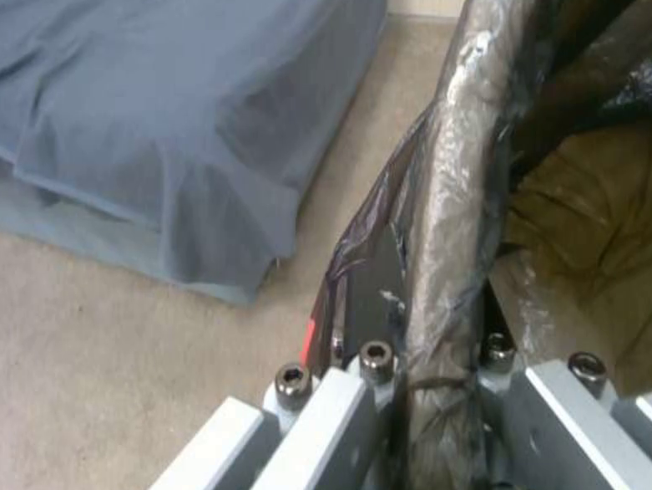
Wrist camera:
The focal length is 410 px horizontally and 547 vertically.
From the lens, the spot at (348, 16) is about 71 centimetres away.
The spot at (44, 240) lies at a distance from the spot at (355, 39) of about 67 centimetres.
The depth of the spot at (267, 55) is 52 centimetres.
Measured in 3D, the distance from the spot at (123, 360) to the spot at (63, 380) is 9 centimetres.
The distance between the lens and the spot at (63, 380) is 66 centimetres.
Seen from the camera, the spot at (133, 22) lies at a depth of 58 centimetres.
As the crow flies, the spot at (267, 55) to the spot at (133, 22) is 20 centimetres.
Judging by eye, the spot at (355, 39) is 76 centimetres from the camera.
